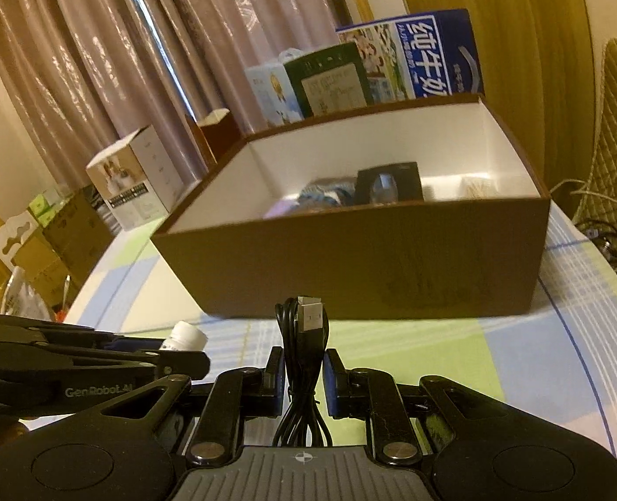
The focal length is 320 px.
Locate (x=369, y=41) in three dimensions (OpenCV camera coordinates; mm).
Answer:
(114, -396, 521)

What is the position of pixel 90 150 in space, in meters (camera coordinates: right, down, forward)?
(-1.185, -0.574, 1.450)

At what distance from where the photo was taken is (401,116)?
38.6cm

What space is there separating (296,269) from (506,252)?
16.3 centimetres

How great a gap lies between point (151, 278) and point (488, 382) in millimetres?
476

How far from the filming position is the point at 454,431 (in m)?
0.058

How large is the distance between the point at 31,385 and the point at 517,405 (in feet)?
0.909

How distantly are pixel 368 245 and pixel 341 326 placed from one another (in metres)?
0.098

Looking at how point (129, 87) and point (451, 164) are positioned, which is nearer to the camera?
point (451, 164)

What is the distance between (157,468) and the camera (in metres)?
0.045

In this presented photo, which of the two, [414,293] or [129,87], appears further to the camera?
[129,87]

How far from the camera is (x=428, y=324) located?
26.4 centimetres

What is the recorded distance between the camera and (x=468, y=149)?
38.4cm

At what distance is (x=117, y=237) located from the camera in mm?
677

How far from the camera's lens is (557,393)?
17.0 cm

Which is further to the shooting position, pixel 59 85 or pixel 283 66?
pixel 59 85

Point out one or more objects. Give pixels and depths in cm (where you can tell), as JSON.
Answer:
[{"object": "coiled black USB cable", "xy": [304, 347]}, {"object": "box", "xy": [370, 263], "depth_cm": 24.2}]

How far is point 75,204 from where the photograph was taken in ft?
3.796
